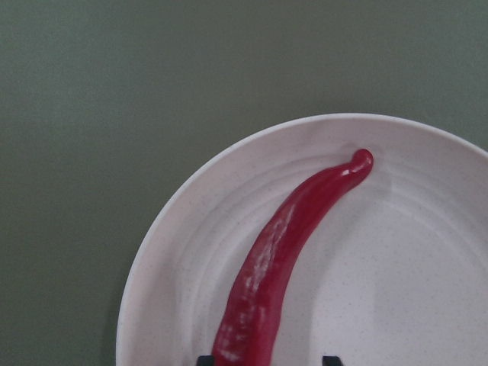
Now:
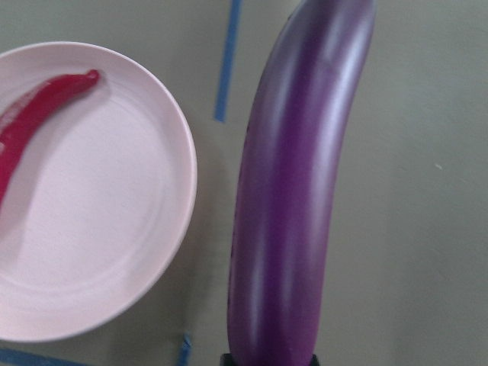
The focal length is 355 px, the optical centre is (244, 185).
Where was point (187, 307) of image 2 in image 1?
out of view
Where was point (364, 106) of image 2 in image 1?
out of view
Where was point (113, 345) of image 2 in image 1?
out of view
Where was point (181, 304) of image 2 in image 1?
out of view
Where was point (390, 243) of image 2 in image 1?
out of view
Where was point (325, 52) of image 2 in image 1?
out of view
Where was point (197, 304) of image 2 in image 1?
out of view
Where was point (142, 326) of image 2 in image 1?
out of view
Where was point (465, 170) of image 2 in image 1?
out of view
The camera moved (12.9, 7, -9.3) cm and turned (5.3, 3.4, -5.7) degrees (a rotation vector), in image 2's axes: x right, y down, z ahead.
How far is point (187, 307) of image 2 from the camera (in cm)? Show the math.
Match in image 1: out of view, so can't triangulate
Estimated depth ≈ 25.6 cm
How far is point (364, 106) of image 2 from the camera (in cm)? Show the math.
Match in image 1: out of view, so can't triangulate
Estimated depth ≈ 29.6 cm
